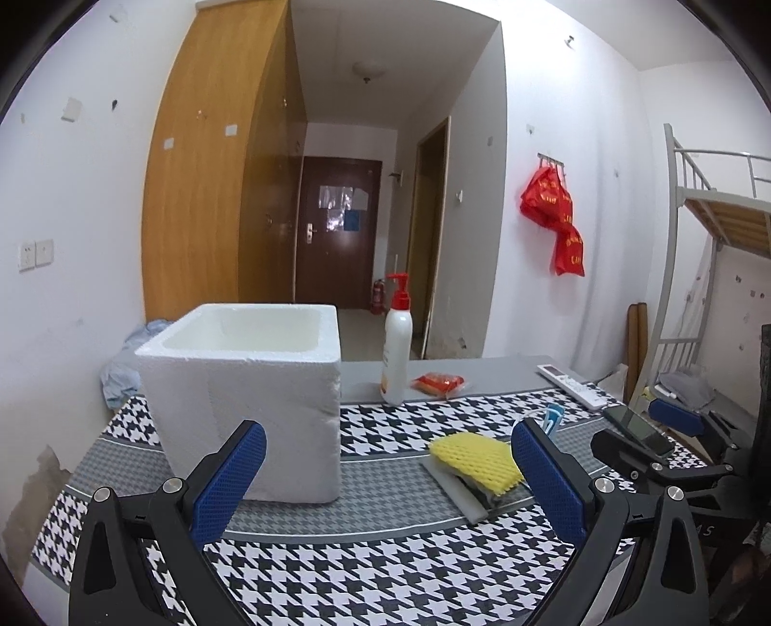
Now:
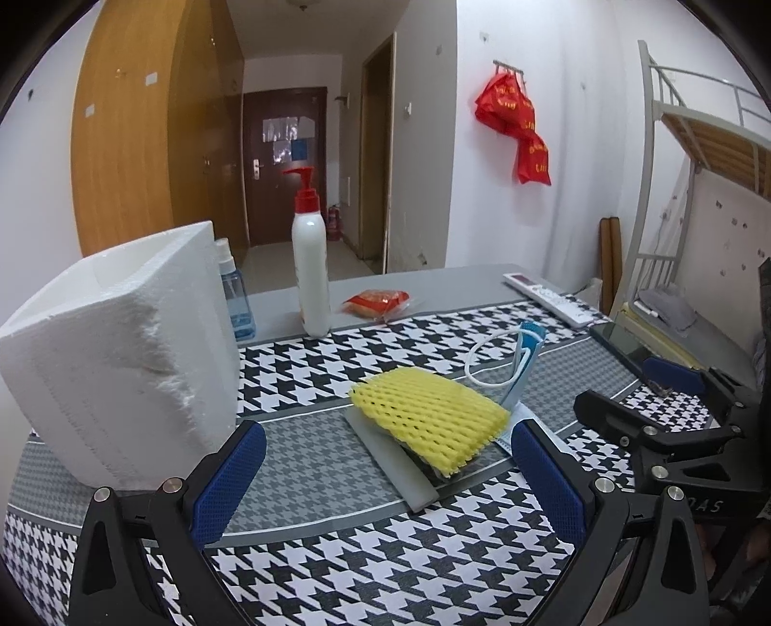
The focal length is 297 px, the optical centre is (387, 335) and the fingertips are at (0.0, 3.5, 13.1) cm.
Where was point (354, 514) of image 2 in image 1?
[430, 524]
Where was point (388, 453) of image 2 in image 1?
[454, 487]
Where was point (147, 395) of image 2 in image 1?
[315, 427]
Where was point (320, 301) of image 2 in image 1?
[402, 378]
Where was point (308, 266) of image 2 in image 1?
[398, 351]
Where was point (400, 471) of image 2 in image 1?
[462, 499]
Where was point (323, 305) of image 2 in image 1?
[403, 381]
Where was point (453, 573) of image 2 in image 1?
[496, 563]
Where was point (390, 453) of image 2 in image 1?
[455, 487]
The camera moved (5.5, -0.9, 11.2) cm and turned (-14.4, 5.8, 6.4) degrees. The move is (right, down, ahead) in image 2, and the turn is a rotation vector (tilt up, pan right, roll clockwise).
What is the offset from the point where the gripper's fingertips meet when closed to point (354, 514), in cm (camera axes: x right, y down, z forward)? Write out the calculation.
In image 1: (430, 524)
Lens distortion: too large to triangulate
Depth by eye ≈ 17.5 cm
Right of the camera ≈ -2.3 cm
Down from the camera ≈ 12.2 cm
From the fingertips = (right, down, depth) - fingertips = (-2.3, 12.2, 17.5) - (0.0, 3.5, 13.1) = (-2.3, 8.7, 4.4) cm
If I closed now, would that point be between the fingertips? no
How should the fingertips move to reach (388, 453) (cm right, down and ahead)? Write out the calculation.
In image 1: (454, 487)
Lens distortion: too large to triangulate
Depth by eye ≈ 21.0 cm
Right of the camera ≈ 0.1 cm
Down from the camera ≈ 8.9 cm
From the fingertips = (right, down, depth) - fingertips = (0.1, 8.9, 21.0) - (0.0, 3.5, 13.1) = (0.1, 5.4, 7.9) cm
If I closed now, would that point be between the fingertips? no
